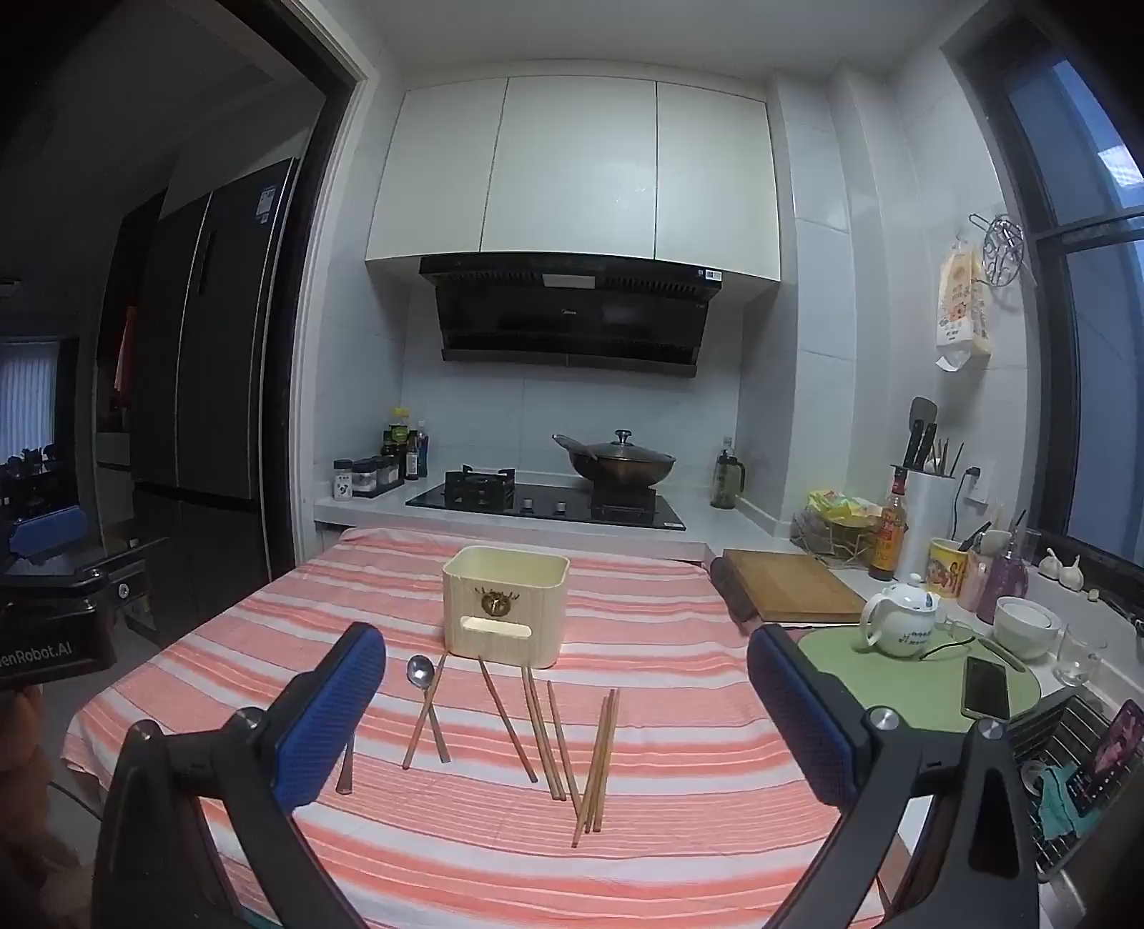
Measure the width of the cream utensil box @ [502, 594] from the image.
0.160 meters
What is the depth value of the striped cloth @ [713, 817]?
0.304 meters
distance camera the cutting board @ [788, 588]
0.676 meters
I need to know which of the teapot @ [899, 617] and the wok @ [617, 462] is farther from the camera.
The wok
